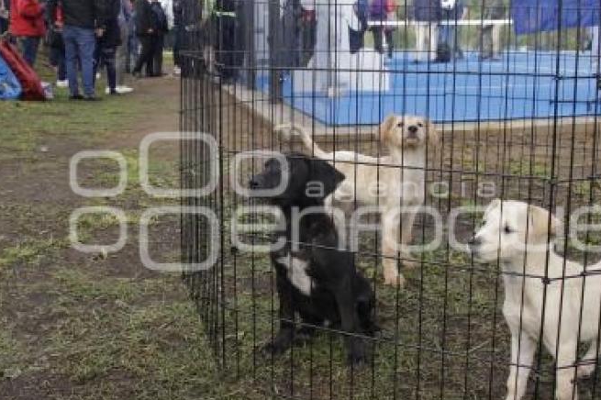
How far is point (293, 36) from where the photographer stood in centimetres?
844

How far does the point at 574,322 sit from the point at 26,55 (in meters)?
12.9

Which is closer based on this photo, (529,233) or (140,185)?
(529,233)

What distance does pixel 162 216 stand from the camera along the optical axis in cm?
641

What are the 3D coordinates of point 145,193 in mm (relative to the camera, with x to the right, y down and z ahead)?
(-1346, -60, 7210)

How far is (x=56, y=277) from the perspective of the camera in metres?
4.95

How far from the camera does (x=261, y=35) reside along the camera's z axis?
29.9ft

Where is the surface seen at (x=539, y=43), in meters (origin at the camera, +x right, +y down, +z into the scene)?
(2.77, -1.81, 9.47)

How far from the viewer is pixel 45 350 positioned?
3922 millimetres

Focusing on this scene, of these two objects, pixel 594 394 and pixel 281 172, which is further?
pixel 281 172

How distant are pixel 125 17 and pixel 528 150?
37.0 feet

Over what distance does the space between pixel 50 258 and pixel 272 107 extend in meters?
1.72

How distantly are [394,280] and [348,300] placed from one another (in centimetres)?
130

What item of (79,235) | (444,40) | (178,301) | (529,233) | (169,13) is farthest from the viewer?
(169,13)

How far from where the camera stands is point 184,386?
11.6 ft

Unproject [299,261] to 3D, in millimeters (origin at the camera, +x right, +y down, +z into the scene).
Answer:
(-4, 284, 3782)

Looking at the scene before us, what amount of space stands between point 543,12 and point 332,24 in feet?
8.17

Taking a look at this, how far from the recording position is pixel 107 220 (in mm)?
6185

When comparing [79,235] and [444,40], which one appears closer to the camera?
[79,235]

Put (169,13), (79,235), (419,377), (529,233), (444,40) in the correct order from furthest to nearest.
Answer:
1. (169,13)
2. (444,40)
3. (79,235)
4. (419,377)
5. (529,233)

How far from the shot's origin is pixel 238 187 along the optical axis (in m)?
5.02

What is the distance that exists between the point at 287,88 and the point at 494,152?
7.43ft

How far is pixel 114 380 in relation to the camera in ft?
11.8
